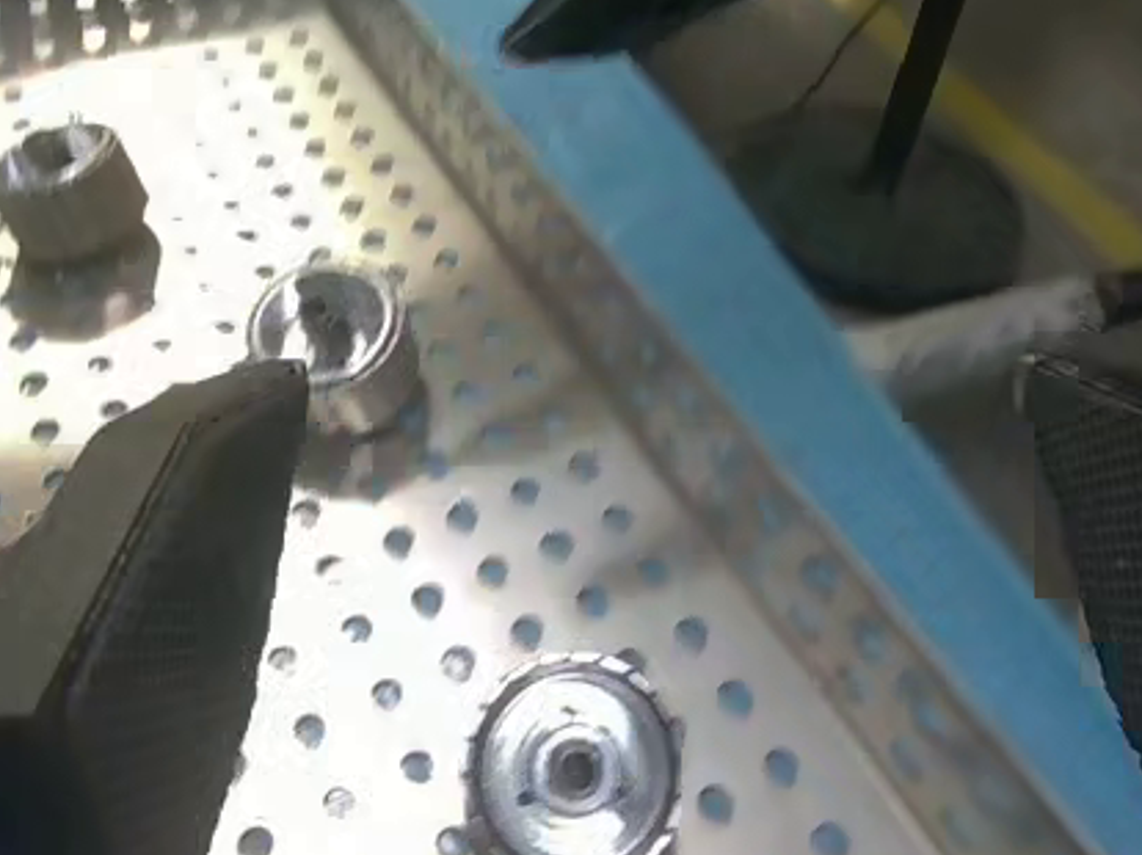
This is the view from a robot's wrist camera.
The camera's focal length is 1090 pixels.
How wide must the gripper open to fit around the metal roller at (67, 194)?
Just about 3.4 cm.
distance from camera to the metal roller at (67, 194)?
Somewhere near 25.5 cm.
